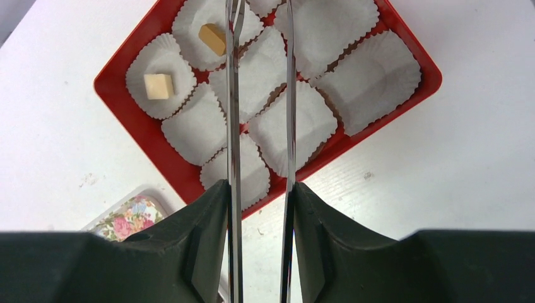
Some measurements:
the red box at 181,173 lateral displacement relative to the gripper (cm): 8.8 to the left
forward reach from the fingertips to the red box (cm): 9.2
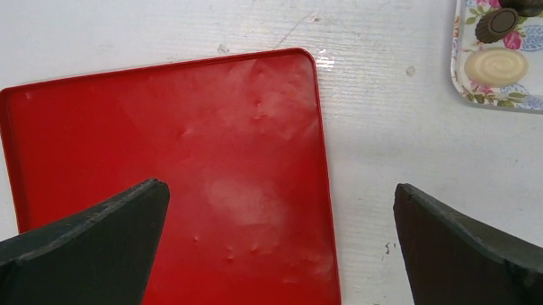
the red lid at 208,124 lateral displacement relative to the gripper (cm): 5.9 to the left
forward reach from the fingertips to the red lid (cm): 11.7
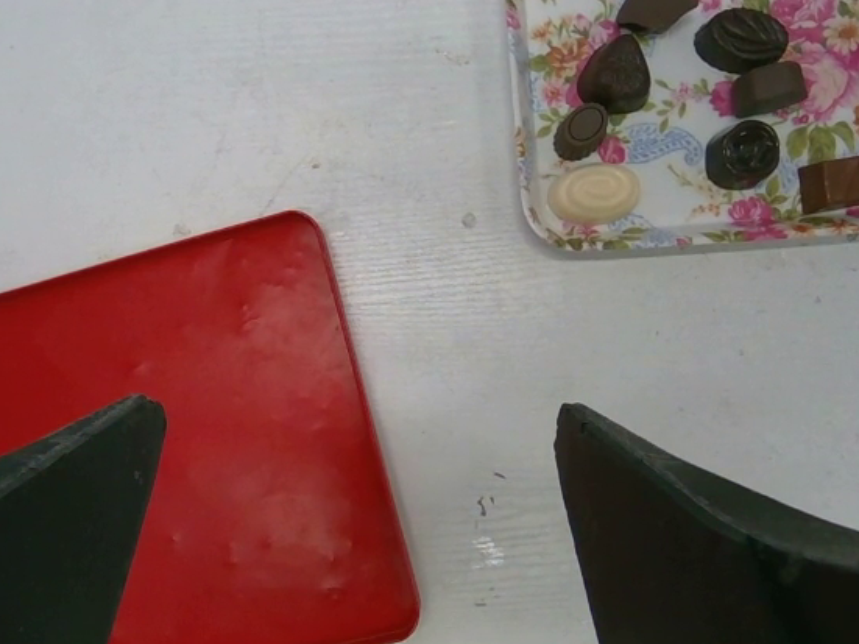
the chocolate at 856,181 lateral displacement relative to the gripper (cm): 20.2 to the right
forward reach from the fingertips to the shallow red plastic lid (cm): 12.6
